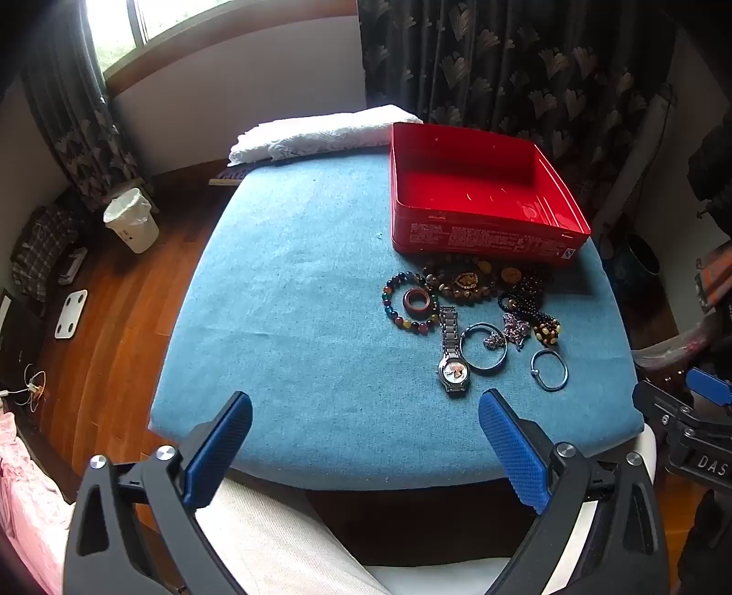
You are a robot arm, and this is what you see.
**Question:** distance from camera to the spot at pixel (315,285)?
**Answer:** ~11.8 inches

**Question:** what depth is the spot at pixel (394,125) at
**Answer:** ~14.6 inches

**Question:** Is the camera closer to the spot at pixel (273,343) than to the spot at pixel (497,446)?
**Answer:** Nope

